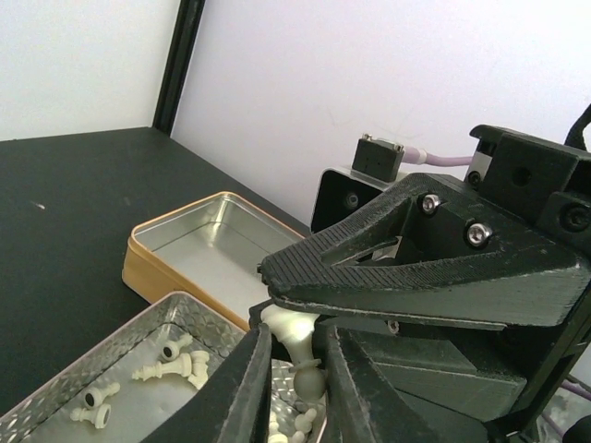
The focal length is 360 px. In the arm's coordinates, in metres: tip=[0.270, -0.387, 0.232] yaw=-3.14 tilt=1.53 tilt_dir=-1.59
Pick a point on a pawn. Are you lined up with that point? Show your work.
Pawn: at (97, 415)
Going straight down, the gripper lands at: (299, 348)
Offset right in the image ≈ -0.071 m
Offset up in the image ≈ 0.088 m (as if seen from straight overhead; perspective puts the point's pixel below the landing spot)
Image right, in the arm's axes = (cos(yaw), sin(yaw)) = (cos(-3.14), sin(-3.14)) = (-1.000, -0.002)
Image up, in the arm's axes = (-sin(yaw), cos(yaw)) = (0.002, -1.000)
Move = offset right · image right + offset up · image up = -0.071 · (-1.000, -0.002) + 0.088 · (0.002, -1.000) = (0.071, -0.088) m
Goal = tip + move = (0.270, -0.387) + (0.071, -0.088) = (0.341, -0.475) m
Length of the move = √(0.071² + (-0.088)²) = 0.113 m
Lined up (within 0.02 m)? 0.113 ≥ 0.02, so no
